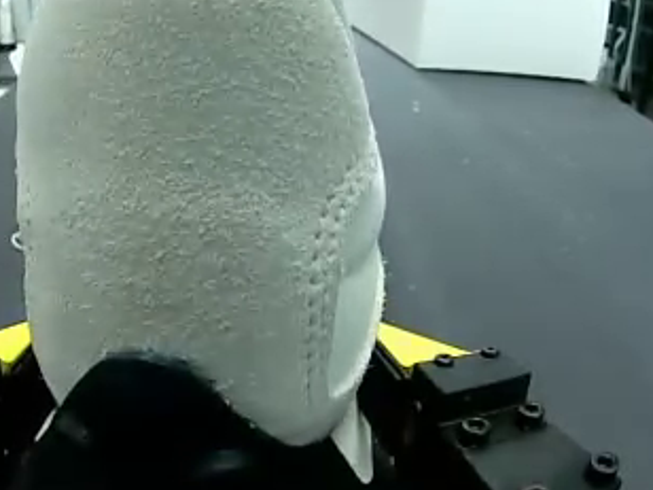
Depth reading at point (66, 304) in cm? Format: JSON Answer: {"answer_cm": 6.3}
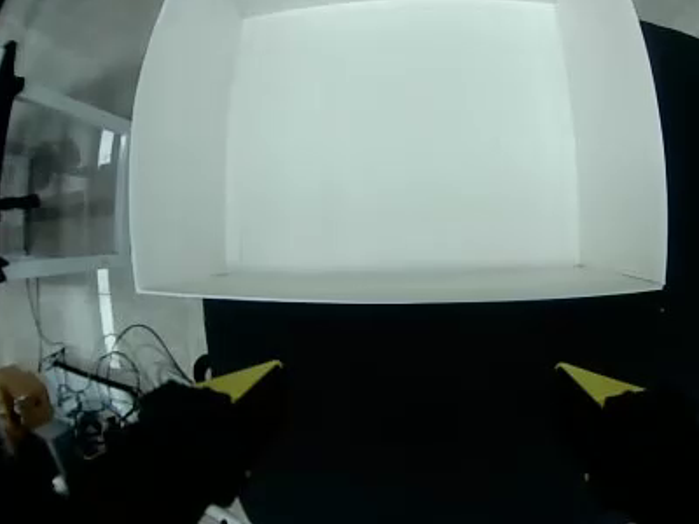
Depth reading at point (222, 175) in cm? Format: JSON Answer: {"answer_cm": 36.7}
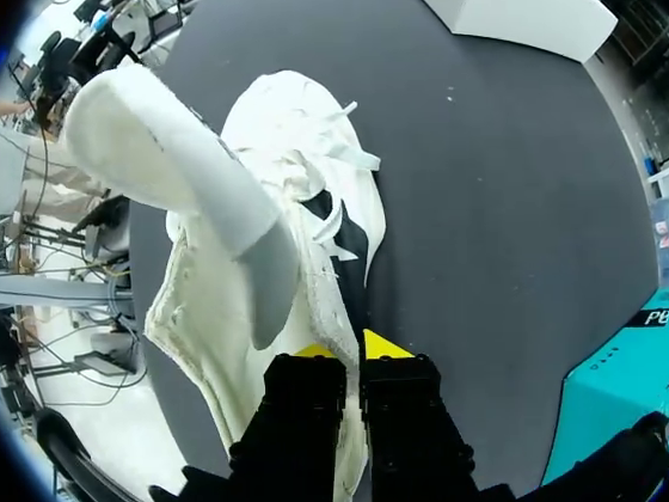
Depth reading at point (504, 277) in cm? Format: JSON Answer: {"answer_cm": 16.7}
